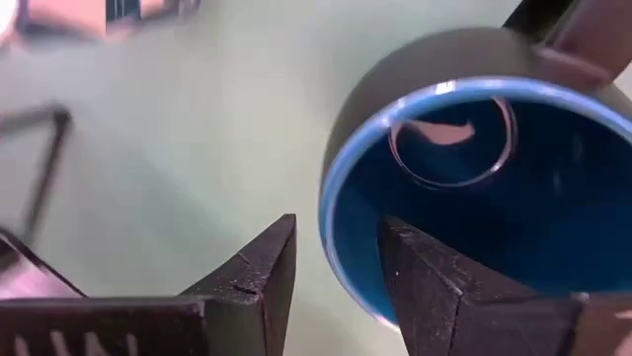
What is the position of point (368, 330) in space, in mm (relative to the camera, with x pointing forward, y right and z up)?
(263, 45, -125)

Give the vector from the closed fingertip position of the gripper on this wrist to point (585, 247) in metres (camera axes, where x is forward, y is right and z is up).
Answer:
(0.008, 0.090, -0.007)

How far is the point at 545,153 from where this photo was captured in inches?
5.83

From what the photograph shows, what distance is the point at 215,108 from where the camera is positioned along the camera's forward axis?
0.732 ft

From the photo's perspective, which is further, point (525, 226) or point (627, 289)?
point (525, 226)

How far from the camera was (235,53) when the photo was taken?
202 mm

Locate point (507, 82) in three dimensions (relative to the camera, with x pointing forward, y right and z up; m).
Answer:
(0.073, 0.044, 0.022)

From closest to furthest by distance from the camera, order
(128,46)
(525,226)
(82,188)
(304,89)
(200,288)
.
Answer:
(200,288), (525,226), (304,89), (128,46), (82,188)

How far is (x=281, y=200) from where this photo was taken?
0.780ft

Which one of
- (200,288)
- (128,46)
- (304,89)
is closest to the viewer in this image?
(200,288)

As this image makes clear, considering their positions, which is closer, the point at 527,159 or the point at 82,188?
the point at 527,159

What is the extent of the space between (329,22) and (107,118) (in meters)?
0.195

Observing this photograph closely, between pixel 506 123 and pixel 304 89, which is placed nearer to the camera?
pixel 506 123

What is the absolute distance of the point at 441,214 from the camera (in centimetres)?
16.8

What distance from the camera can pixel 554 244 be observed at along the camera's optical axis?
0.128m

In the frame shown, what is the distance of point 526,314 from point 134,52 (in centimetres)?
26.1

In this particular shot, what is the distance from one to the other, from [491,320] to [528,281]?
0.089 m

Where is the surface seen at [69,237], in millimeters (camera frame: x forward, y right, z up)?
(336, -259, -63)

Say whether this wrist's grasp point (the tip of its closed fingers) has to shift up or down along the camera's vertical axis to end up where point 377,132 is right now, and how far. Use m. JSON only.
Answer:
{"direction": "up", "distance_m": 0.030}

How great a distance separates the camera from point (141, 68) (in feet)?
0.748

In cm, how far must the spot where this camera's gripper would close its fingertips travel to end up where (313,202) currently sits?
12.1

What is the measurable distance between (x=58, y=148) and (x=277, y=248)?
12.08 inches

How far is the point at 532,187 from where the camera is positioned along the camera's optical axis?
5.93 inches

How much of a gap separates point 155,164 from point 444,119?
0.722 feet

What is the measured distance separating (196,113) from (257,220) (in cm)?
9.2

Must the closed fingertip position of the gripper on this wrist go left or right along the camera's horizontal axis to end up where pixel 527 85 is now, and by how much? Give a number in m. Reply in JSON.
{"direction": "right", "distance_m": 0.038}

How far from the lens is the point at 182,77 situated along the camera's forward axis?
0.725ft
